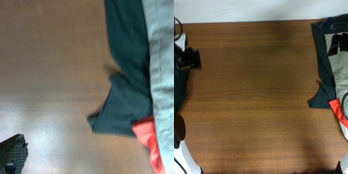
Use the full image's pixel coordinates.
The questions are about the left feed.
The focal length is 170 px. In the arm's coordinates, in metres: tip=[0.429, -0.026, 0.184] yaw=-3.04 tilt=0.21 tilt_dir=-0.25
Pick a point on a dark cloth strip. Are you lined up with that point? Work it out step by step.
Dark cloth strip: pixel (126, 68)
Going straight down, the gripper lands at: (127, 64)
Error right in the picture ≈ -0.002 m
Error up in the picture ≈ -0.007 m
Picture right, in the arm's axes = (cos(yaw), sin(yaw)) = (cos(-3.04), sin(-3.04)) = (-0.995, -0.101)
Picture up, in the arm's axes = (-sin(yaw), cos(yaw)) = (0.101, -0.995)
Move = error right · picture right + error up · picture up = -0.002 · (-0.995, -0.101) + (-0.007) · (0.101, -0.995) = (0.001, 0.007) m
New position = tip + move = (0.429, -0.026) + (0.001, 0.007) = (0.430, -0.019) m
Distance to move = √(0.001² + 0.007²) = 0.007 m
Lined up (within 0.02 m)? 0.007 < 0.02, so yes
